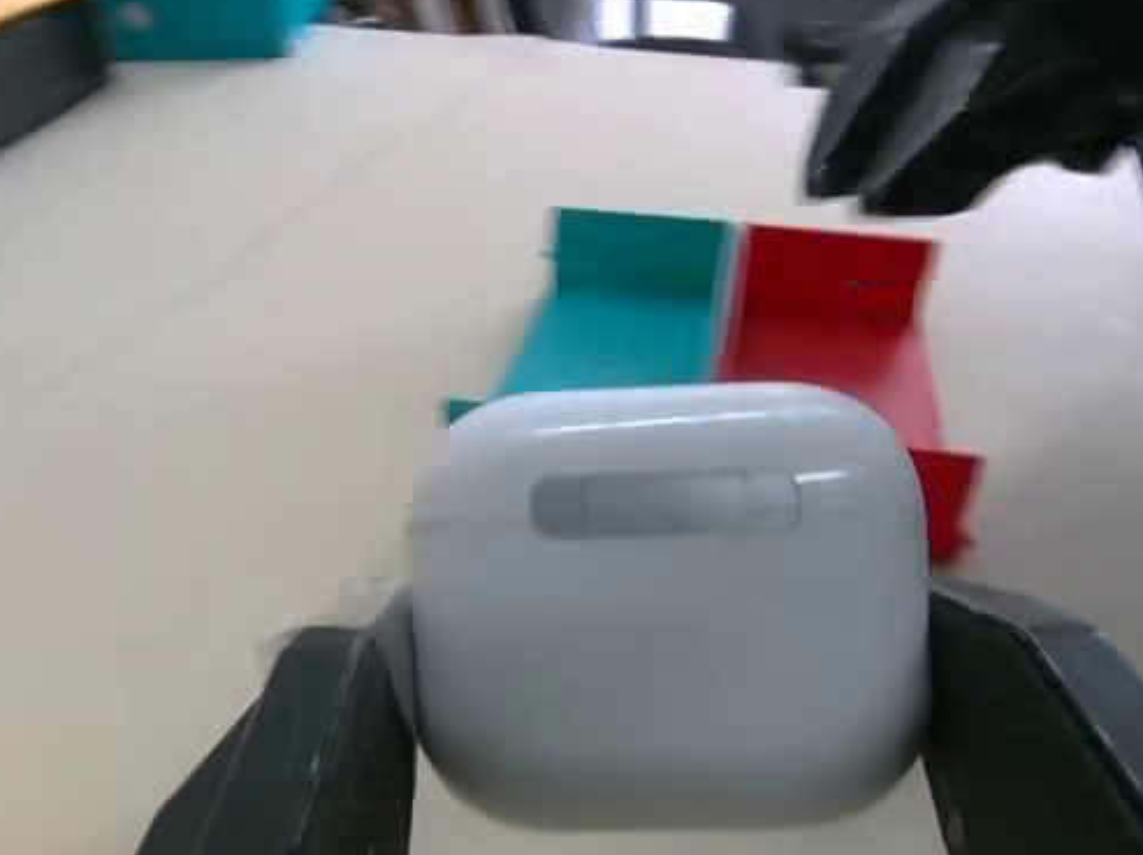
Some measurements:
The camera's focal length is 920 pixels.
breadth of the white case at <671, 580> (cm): 5
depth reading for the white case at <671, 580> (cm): 9
